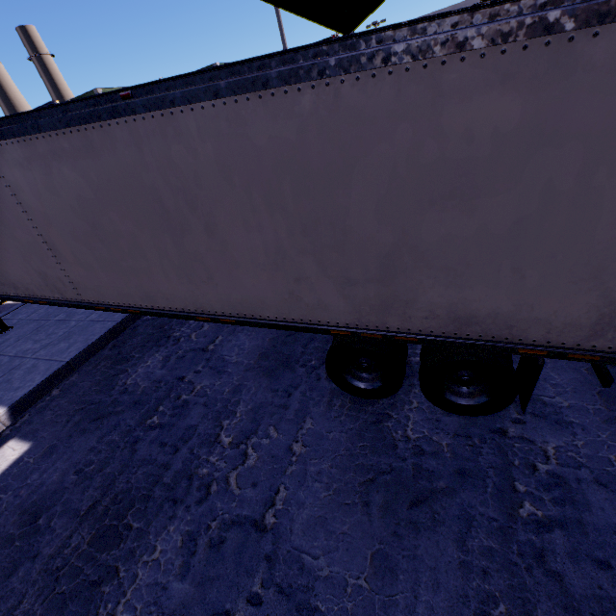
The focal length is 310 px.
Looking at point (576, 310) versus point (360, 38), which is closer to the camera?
point (360, 38)

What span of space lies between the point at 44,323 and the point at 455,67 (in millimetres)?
9463

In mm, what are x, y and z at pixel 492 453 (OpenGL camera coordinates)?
(2153, -1703, -3598)

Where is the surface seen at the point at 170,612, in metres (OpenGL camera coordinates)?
(-1.29, -2.87, -2.90)

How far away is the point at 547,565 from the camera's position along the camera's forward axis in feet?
8.98

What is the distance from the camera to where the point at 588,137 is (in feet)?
6.97

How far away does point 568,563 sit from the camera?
2723 millimetres

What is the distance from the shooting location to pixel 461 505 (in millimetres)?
3221

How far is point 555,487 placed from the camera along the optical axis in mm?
3215

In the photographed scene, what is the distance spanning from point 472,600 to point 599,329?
2641 mm

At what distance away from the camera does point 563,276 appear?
2.68 metres

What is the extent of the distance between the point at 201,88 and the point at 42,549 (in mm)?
5257

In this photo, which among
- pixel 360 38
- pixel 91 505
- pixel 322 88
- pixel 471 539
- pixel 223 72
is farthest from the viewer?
pixel 91 505

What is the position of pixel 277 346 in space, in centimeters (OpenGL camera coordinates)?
(-58, -74, -586)

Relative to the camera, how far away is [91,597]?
3102mm

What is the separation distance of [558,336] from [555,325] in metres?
0.14

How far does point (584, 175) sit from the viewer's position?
2246mm

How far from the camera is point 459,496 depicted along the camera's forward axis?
3295 millimetres

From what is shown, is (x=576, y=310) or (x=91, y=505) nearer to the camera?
(x=576, y=310)

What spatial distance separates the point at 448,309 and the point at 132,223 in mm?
3960

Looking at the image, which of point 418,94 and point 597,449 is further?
point 597,449

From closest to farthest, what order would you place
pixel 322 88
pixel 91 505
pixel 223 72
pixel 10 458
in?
pixel 322 88, pixel 223 72, pixel 91 505, pixel 10 458

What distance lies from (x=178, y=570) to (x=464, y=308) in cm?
398
